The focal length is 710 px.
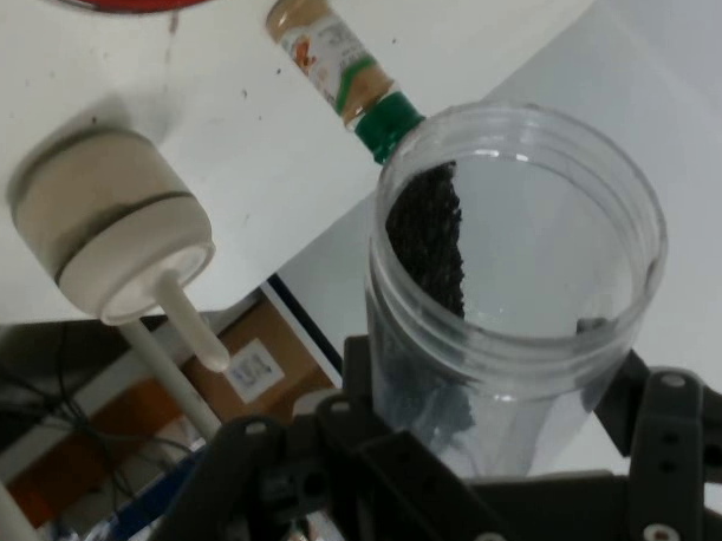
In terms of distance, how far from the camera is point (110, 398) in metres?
1.319

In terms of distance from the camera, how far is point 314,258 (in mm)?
1174

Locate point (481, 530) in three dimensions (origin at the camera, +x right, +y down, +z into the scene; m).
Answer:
(0.016, 0.034, 0.094)

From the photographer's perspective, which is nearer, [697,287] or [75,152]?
[75,152]

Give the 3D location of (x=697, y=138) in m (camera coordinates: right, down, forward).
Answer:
(0.437, -0.171, 0.935)

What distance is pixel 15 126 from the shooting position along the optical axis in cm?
32.6

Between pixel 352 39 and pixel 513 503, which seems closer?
pixel 513 503

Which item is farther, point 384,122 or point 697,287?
point 697,287

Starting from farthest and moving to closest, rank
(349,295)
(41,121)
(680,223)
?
1. (349,295)
2. (680,223)
3. (41,121)

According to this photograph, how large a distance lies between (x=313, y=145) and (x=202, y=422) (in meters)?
0.757

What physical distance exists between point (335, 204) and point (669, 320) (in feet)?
1.630

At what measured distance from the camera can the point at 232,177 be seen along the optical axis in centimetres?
54.7

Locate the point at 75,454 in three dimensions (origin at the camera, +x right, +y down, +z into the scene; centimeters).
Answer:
(-53.4, 34.4, 135.0)

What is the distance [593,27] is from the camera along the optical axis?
958mm

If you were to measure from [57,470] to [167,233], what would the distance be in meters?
1.187

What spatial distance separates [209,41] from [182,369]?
46.14 inches

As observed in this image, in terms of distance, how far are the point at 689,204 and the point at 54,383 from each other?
3.730ft

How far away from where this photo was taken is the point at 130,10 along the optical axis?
0.211 metres

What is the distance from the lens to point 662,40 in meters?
0.932

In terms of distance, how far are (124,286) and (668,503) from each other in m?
0.293

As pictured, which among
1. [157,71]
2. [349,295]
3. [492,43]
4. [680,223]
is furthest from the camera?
[349,295]

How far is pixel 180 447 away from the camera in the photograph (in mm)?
1284

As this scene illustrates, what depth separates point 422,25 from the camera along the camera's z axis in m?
0.546
